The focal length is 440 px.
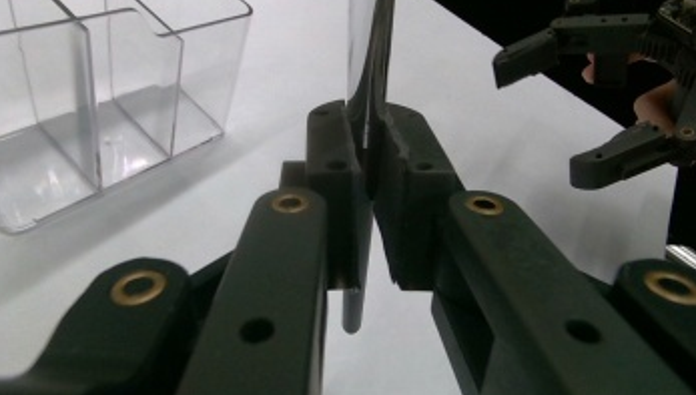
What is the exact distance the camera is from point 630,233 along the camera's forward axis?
14.34 inches

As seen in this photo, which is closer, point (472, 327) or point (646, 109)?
point (472, 327)

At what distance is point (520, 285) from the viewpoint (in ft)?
0.202

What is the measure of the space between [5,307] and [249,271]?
168 mm

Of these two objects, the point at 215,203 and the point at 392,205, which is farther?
the point at 215,203

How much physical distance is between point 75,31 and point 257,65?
0.192m

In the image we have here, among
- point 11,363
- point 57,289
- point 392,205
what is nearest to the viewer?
point 392,205

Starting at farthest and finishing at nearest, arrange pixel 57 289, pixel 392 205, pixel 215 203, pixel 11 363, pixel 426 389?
pixel 215 203
pixel 426 389
pixel 57 289
pixel 11 363
pixel 392 205

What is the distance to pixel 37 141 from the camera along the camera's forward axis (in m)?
0.162

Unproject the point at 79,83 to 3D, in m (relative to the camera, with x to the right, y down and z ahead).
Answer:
(-0.100, -0.043, 0.158)

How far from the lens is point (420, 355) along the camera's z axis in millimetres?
226

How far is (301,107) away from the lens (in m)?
0.315

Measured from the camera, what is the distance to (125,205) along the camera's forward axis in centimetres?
21.8

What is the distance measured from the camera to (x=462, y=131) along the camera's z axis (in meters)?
0.369

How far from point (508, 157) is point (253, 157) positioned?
219 millimetres

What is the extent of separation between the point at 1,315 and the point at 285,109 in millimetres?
199

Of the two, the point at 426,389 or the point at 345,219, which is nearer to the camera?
the point at 345,219

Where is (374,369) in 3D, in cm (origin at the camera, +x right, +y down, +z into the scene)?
(1.2, 8.3, 21.3)

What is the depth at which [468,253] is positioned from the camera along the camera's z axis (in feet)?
0.236

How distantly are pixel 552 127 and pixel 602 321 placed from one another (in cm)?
42.2

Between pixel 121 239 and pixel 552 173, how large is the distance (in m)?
0.335

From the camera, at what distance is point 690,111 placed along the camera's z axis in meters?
0.203

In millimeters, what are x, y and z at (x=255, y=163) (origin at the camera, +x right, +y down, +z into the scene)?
(-57, -21, 266)
